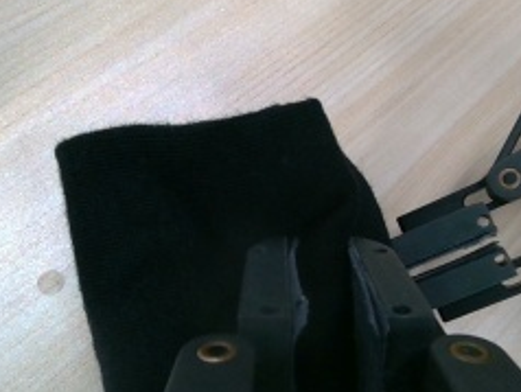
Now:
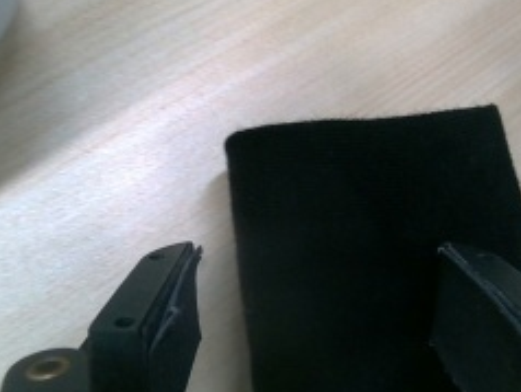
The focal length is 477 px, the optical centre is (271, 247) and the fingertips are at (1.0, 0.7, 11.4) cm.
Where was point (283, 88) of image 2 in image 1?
[143, 91]
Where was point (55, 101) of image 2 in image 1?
out of view
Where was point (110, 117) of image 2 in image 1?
out of view
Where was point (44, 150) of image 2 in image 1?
out of view
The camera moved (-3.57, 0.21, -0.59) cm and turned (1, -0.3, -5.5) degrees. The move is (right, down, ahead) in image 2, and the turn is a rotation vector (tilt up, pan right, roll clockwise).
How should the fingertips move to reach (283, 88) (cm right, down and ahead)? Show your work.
Match in image 1: (143, 91)
Lens distortion: small
With the camera's turn undone = (143, 91) rotated by (-1, 0.3, 5.5) degrees = (161, 89)
Parallax in x = 161 - 283 = -122 px
Pixels from centre = 161 - 271 = -110 px
Depth = (focal length × move right - pixels from centre × move ahead) / parallax = (477 × (-3.57) - (-110) × (-0.59)) / (-122) = (-1702.89 - 64.9) / (-122) = -1767.79 / (-122) = 14.5 cm
Right of the camera = (x - centre x) × depth / focal length = (283 - 271) × 14.5 / 477 = 0.4 cm
Down from the camera = (y - centre y) × depth / focal length = (88 - 247) × 14.5 / 477 = -4.8 cm
From the fingertips = (right, down, depth) - fingertips = (0.4, -4.8, 14.5) - (1.0, 0.7, 11.4) = (-0.6, -5.5, 3.1) cm
Between the fingers? no
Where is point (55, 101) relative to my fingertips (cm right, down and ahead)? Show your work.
Match in image 1: out of view, so can't triangulate
Depth by eye ≈ 12.3 cm
Right of the camera = (x - centre x) × depth / focal length = (55 - 271) × 12.3 / 477 = -5.6 cm
Down from the camera = (y - centre y) × depth / focal length = (101 - 247) × 12.3 / 477 = -3.8 cm
From the fingertips = (right, down, depth) - fingertips = (-5.6, -3.8, 12.3) - (1.0, 0.7, 11.4) = (-6.6, -4.5, 0.9) cm
Between the fingers? no
